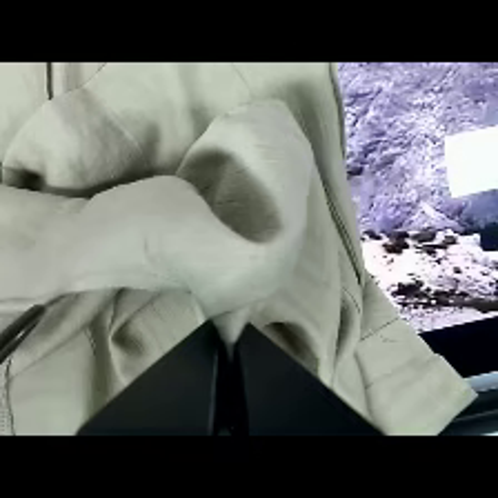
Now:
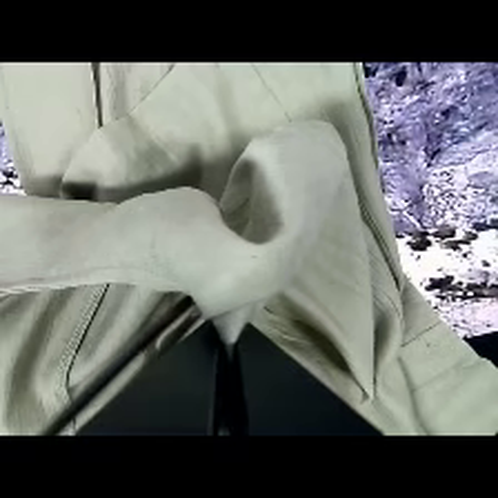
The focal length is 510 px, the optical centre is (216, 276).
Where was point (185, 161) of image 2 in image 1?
[143, 141]
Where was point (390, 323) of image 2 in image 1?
[349, 319]
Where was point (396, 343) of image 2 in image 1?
[354, 339]
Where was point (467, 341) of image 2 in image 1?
[423, 336]
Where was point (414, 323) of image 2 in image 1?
[372, 318]
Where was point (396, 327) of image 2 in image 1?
[355, 323]
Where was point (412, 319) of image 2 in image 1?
[370, 314]
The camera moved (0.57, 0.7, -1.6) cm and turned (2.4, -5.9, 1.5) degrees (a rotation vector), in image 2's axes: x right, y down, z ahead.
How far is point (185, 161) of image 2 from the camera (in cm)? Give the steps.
In image 1: (143, 141)
Lens distortion: small
With the camera's turn undone = (143, 141) rotated by (-2.4, 5.9, -1.5) degrees = (193, 166)
Disparity in x = 193 - 185 = 8 px, too small to triangulate
Depth by eye ≈ 30.3 cm
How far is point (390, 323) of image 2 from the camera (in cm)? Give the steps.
In image 1: (349, 319)
Lens distortion: small
With the camera's turn undone = (349, 319) rotated by (-2.4, 5.9, -1.5) degrees = (409, 338)
Disparity in x = 409 - 390 = 19 px
Pixels from centre = 409 - 216 = 193 px
Depth = (focal length · move right - pixels from centre · move ahead) / disparity = (510 · 0.57 - 193 · (-1.6)) / 19 = (290.7 - (-308.8)) / 19 = 599.5 / 19 = 31.6 cm
